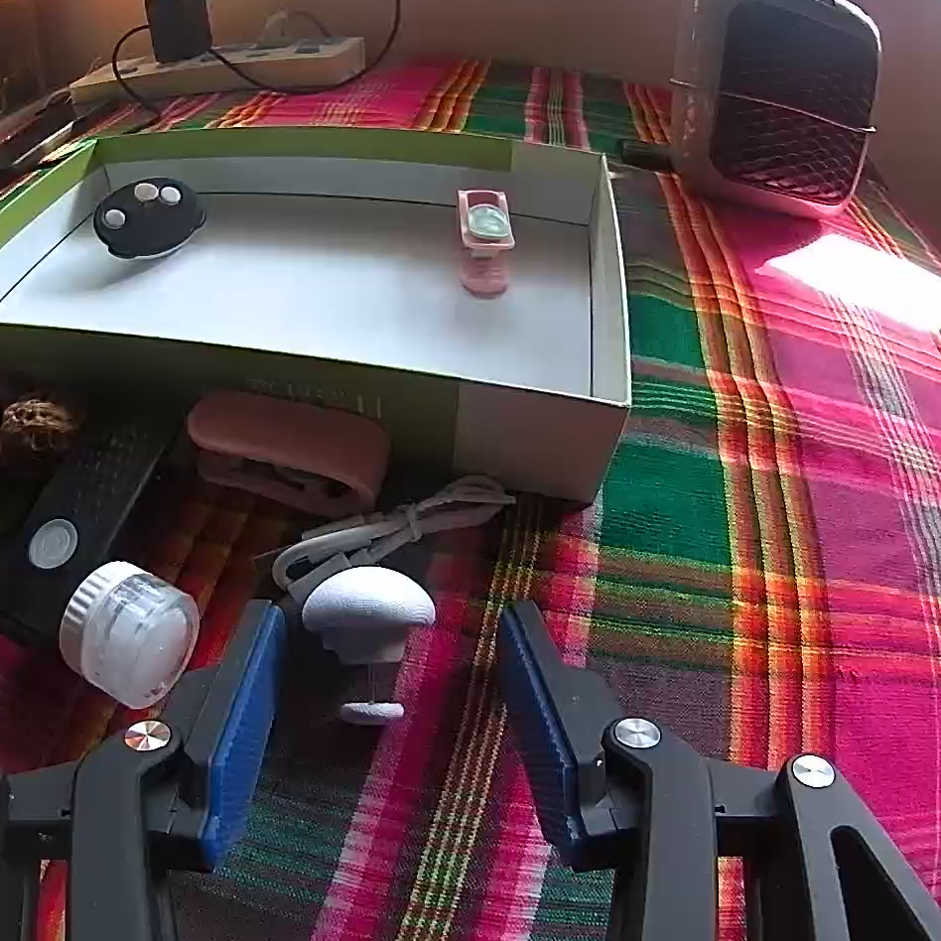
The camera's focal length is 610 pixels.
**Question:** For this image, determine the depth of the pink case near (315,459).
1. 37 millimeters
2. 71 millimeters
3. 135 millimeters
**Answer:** 3.

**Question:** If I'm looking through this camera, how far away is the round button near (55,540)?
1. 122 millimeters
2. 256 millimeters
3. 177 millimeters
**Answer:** 1.

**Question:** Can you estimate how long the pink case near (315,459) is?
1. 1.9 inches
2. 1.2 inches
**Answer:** 1.

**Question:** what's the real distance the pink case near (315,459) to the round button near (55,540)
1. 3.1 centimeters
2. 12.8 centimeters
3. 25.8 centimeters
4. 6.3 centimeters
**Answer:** 4.

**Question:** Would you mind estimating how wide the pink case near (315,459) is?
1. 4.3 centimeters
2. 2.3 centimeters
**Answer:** 2.

